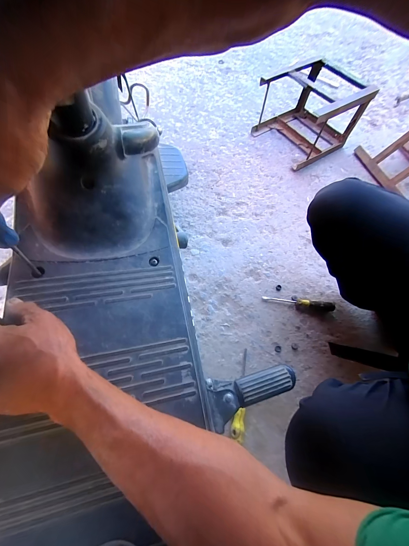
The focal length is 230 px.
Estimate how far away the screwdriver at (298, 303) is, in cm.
63.9
